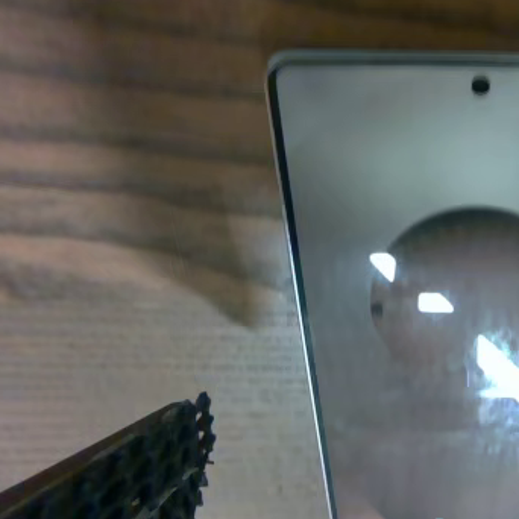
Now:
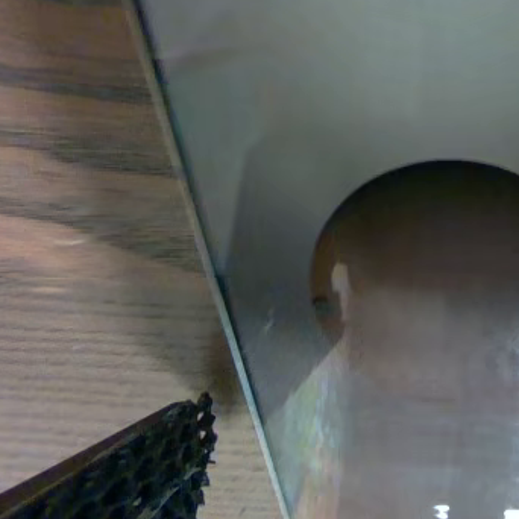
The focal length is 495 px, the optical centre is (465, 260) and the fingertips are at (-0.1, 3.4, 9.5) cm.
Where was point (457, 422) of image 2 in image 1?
[468, 393]
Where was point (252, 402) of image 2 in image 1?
[311, 387]
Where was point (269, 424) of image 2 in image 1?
[322, 404]
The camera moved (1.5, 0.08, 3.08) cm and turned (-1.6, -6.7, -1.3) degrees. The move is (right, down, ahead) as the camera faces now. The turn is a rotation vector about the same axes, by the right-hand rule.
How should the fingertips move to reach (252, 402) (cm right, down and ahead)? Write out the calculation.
Same point in image 1: (311, 387)
Lens distortion: small
Without the rotation = (311, 387) rotated by (1.6, 6.7, 1.3) degrees = (371, 366)
Parallax in x = 371 - 252 = 119 px
Pixels from centre = 371 - 465 = -94 px
Depth = (focal length * move right - pixels from centre * move ahead) / parallax = (495 * 1.5 - (-94) * 3.08) / 119 = (742.5 - (-289.52)) / 119 = 1032.02 / 119 = 8.7 cm
Right of the camera = (x - centre x) * depth / focal length = (252 - 465) * 8.7 / 495 = -3.7 cm
Down from the camera = (y - centre y) * depth / focal length = (402 - 260) * 8.7 / 495 = 2.5 cm
Offset = (right, down, depth) - fingertips = (-3.7, 2.5, 8.7) - (-0.1, 3.4, 9.5) = (-3.6, -0.9, -0.8) cm
Between the fingers? maybe
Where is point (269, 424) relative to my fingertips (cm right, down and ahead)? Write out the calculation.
Same point in image 1: (322, 404)
Lens distortion: small
Without the rotation = (322, 404) rotated by (1.6, 6.7, 1.3) degrees = (381, 383)
Parallax in x = 381 - 269 = 112 px
Pixels from centre = 381 - 465 = -84 px
Depth = (focal length * move right - pixels from centre * move ahead) / parallax = (495 * 1.5 - (-84) * 3.08) / 112 = (742.5 - (-258.72)) / 112 = 1001.22 / 112 = 8.9 cm
Right of the camera = (x - centre x) * depth / focal length = (269 - 465) * 8.9 / 495 = -3.5 cm
Down from the camera = (y - centre y) * depth / focal length = (424 - 260) * 8.9 / 495 = 2.9 cm
Offset = (right, down, depth) - fingertips = (-3.5, 2.9, 8.9) - (-0.1, 3.4, 9.5) = (-3.4, -0.5, -0.6) cm
Between the fingers? maybe
